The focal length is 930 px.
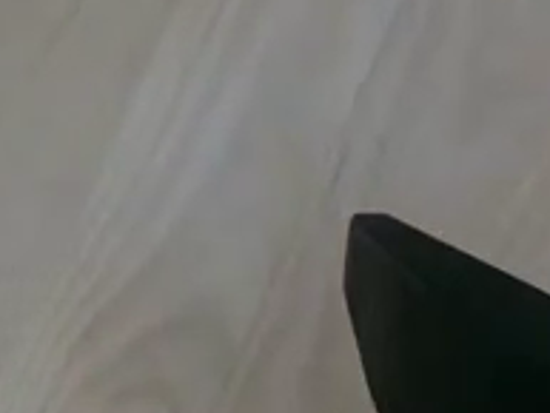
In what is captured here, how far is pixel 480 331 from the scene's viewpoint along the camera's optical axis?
0.084m

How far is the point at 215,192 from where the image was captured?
21.1cm

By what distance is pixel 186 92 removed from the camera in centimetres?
21.2

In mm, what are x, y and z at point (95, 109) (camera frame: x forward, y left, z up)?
(212, 42, 22)

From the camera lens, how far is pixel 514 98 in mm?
210

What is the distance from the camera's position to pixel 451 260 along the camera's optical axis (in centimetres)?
9.8

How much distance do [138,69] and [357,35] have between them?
0.050 metres

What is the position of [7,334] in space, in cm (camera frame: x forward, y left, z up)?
(21.0, 6.2, -3.0)

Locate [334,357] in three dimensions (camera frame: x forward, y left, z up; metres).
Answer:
(0.208, -0.012, -0.032)

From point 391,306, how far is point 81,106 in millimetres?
130

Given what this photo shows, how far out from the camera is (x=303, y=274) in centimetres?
20.9

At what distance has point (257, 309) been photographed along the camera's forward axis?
0.209m

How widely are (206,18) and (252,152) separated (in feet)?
0.108

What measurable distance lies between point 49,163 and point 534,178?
0.106m

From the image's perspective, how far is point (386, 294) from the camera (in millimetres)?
101

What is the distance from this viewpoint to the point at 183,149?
211mm

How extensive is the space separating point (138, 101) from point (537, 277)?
0.305ft

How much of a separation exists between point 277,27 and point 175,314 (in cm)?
6.9
